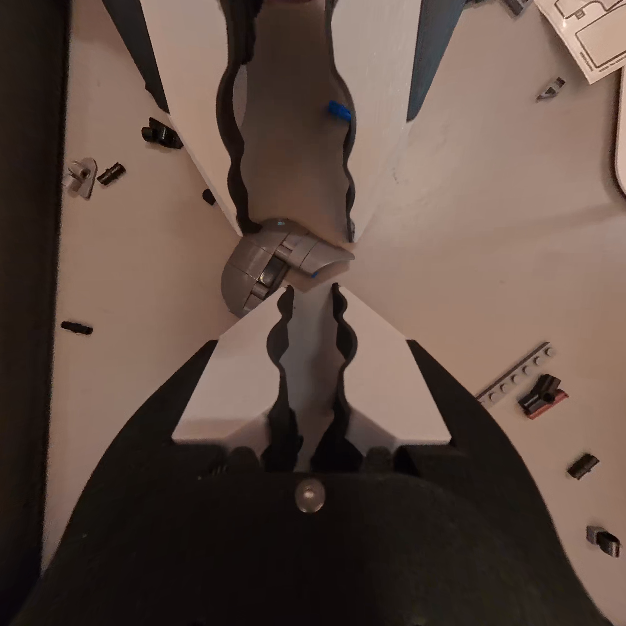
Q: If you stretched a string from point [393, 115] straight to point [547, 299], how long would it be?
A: roughly 13.7 centimeters
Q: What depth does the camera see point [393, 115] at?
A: roughly 9.3 centimeters
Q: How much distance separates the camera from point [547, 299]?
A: roughly 15.2 centimeters
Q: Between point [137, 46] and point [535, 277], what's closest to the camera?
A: point [137, 46]
